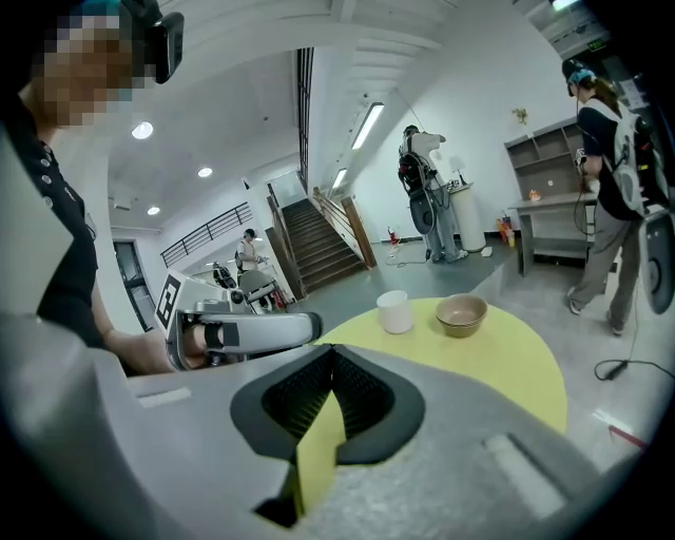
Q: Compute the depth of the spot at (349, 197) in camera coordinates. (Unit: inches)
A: 100.2
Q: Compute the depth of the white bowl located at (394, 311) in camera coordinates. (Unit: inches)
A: 14.5
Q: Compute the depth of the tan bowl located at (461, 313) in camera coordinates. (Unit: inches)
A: 12.7
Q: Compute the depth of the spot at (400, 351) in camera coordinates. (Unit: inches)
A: 12.9
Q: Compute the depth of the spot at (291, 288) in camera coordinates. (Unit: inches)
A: 97.9
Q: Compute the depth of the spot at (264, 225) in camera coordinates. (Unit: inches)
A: 94.6
